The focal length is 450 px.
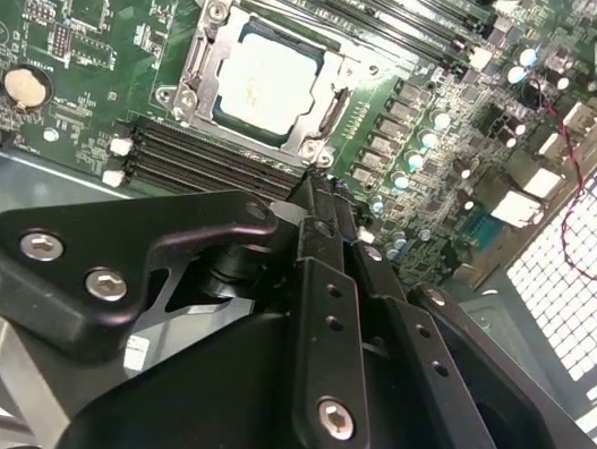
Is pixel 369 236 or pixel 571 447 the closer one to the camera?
pixel 571 447

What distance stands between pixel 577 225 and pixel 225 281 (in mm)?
196

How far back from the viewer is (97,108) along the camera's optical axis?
0.24 meters

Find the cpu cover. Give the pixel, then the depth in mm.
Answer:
(198, 57), 218 mm

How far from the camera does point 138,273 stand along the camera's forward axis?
0.07m

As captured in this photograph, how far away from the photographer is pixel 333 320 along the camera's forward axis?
0.08 meters

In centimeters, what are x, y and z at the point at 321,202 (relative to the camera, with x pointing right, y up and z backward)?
(0.7, 0.7, -14.1)

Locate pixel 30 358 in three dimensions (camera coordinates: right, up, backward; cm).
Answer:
(-3.9, -2.0, -6.4)

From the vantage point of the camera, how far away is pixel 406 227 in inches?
11.19

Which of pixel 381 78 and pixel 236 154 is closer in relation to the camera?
pixel 381 78

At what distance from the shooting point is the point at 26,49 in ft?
0.72

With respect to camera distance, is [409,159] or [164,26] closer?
[164,26]

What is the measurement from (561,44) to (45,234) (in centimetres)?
24.9

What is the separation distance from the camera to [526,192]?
24.2 centimetres

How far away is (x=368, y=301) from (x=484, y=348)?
0.093 ft

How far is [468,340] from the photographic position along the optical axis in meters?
0.10

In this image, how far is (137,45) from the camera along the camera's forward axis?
0.721 feet

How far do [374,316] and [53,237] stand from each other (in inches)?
2.65
